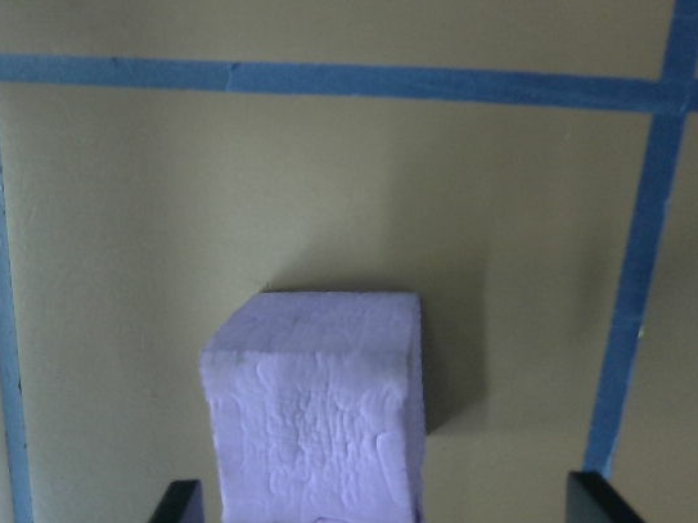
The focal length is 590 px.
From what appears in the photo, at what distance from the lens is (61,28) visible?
24.1 cm

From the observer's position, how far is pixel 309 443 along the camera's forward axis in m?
0.18

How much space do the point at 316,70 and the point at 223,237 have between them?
7.8 cm

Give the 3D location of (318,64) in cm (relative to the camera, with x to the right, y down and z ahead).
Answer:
(-1.2, -7.4, 22.5)

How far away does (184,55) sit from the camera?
23.3cm

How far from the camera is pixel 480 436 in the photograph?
24.9cm

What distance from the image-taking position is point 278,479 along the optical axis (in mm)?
189

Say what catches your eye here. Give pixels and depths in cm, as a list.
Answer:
- purple block (315, 415): 18.3 cm

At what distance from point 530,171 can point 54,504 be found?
0.28 meters

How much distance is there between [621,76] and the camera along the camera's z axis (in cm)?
20.9

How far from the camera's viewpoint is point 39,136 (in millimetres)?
253

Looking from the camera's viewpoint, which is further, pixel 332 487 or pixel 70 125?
pixel 70 125

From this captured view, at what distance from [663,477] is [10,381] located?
29.4 centimetres

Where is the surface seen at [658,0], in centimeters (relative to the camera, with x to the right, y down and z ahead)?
(10.4, -8.8, 20.1)

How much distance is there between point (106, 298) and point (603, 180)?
21.3 cm

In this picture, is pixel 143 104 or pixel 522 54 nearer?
pixel 522 54

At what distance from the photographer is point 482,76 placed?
216 millimetres
